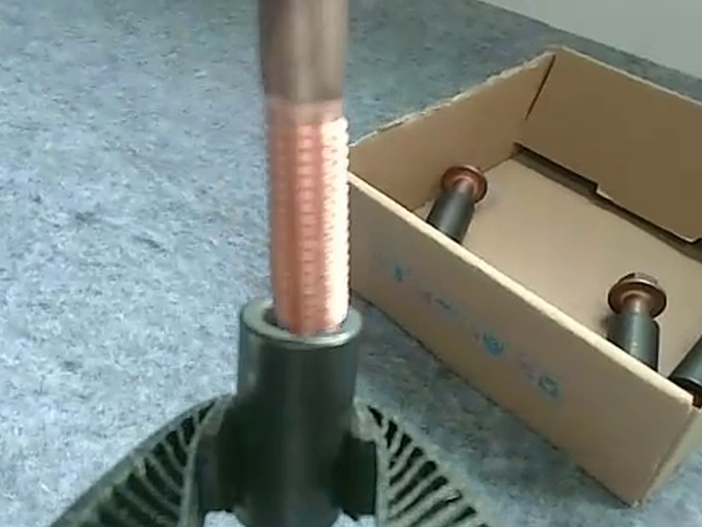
**Question:** Give me the direct distance from the sleeve at <287, 424> to the bolt at <303, 130>. [cm] Roughly is fine. Number only.
**Answer:** 4

**Question:** Need depth of the sleeve at <287, 424> from the camera. [cm] Roughly is fine. Number only.
**Answer:** 10

**Question:** Find the distance between the bolt at <303, 130> and the camera. [cm] Roughly is fine. Number only.
**Answer:** 9

**Question:** Check which of the spot at <65, 185> and the spot at <156, 274> is farther from the camera.
**Answer:** spot at <65, 185>

**Question:** Depth of the spot at <410, 433> from the viewer, in cm? Roughly is fine. Number only.
**Answer:** 11

**Question:** Is the spot at <628, 172> less than 68 cm away from where the picture was taken?
**Answer:** Yep.

**Question:** What's the distance from my viewpoint to the spot at <399, 158>, in cm? Roughly is fine. Number only.
**Answer:** 31

**Question:** please estimate depth for the spot at <34, 180>
[cm] Roughly is fine. Number only.
**Answer:** 35

